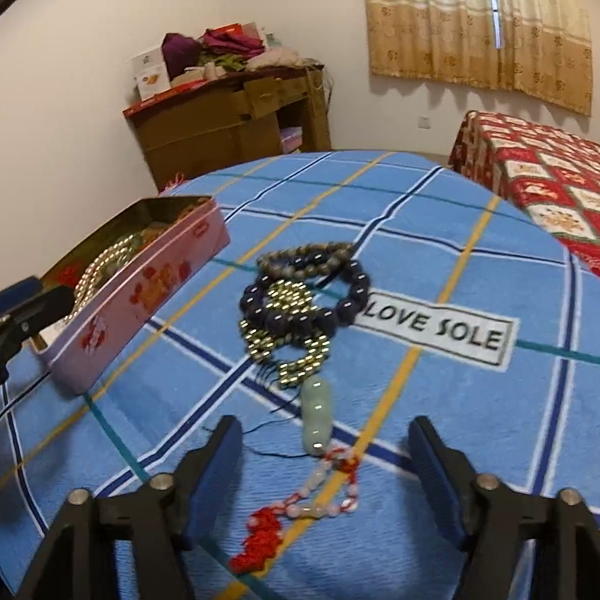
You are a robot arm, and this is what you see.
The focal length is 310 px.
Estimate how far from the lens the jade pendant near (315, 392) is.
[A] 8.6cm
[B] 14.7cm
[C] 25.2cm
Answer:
B
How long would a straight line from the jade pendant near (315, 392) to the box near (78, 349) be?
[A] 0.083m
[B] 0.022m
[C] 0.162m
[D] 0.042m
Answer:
C
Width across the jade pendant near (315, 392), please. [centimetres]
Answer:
1.4cm
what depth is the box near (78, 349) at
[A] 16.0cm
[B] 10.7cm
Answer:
A
